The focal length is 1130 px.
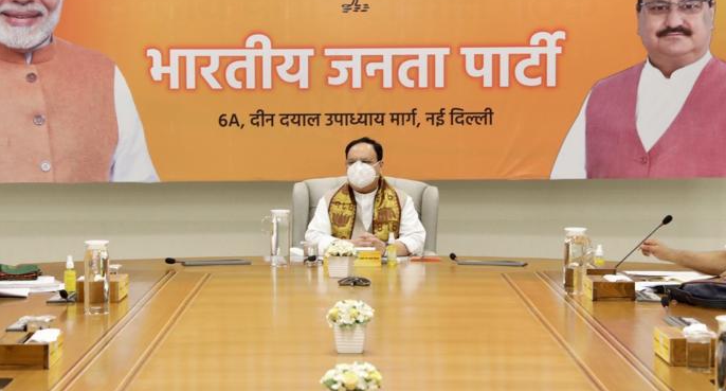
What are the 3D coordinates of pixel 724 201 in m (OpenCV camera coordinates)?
(2.19, 0.04, 6.88)

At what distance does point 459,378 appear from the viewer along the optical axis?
8.77 feet

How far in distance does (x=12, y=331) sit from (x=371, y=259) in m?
2.21

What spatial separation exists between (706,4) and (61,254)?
4078mm

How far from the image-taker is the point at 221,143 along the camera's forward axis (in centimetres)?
654

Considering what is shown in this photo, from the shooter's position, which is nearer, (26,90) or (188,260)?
(188,260)

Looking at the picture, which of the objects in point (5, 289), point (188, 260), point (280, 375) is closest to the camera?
point (280, 375)

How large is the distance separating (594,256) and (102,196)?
3.32m

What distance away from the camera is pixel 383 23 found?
6533 mm

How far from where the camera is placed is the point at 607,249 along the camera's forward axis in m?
6.94

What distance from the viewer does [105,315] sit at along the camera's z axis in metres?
3.54

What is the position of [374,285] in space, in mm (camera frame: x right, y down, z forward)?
(42, 341, 4264)

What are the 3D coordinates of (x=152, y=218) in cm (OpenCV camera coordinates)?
(-129, 14, 688)

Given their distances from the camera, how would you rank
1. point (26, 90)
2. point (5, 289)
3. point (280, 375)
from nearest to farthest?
point (280, 375)
point (5, 289)
point (26, 90)

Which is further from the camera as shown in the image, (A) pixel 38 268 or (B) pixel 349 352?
(A) pixel 38 268

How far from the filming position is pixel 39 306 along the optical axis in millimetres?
3720

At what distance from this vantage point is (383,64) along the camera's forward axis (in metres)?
6.54

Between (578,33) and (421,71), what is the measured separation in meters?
0.93

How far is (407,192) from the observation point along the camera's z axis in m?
5.93

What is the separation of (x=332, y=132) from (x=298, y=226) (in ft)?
3.05

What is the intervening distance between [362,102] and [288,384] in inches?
161

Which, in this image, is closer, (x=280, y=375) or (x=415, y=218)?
(x=280, y=375)

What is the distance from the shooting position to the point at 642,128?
6.55 m
